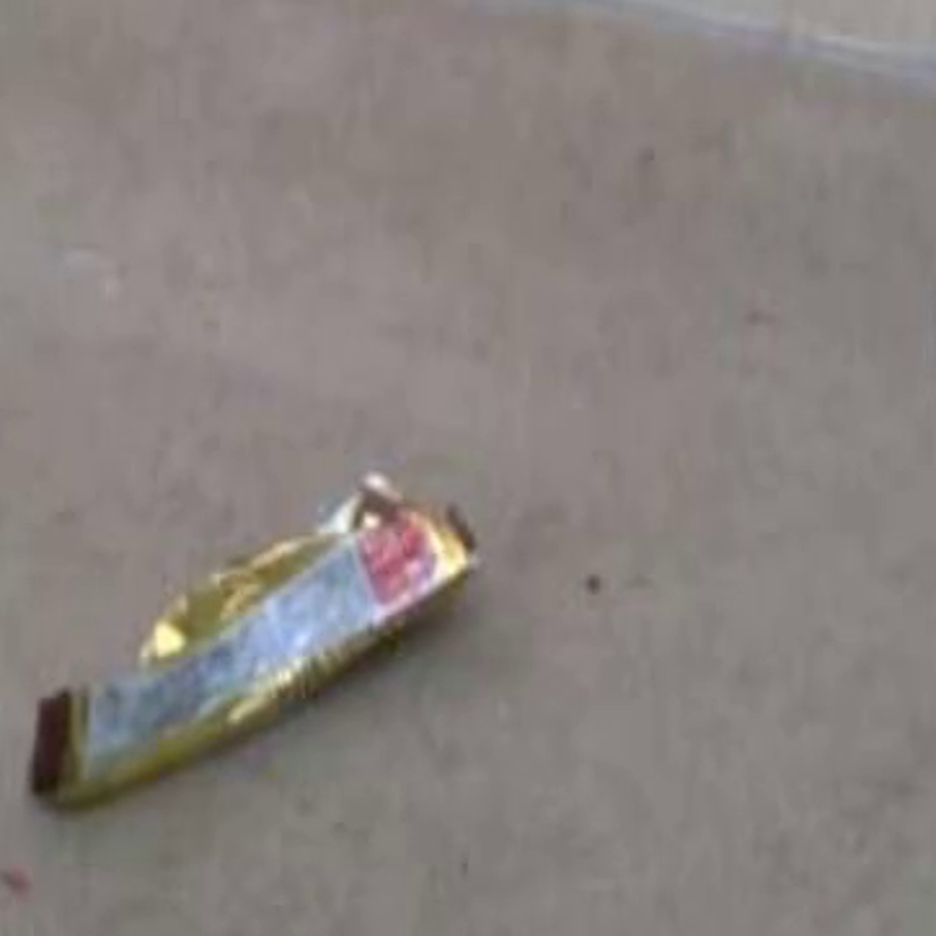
Q1. Estimate the actual length of the gold snack wrapper. (in cm) Number only.
A1. 19.2

Q2. i need the depth for the gold snack wrapper
(in cm) Number only.
A2. 49.9

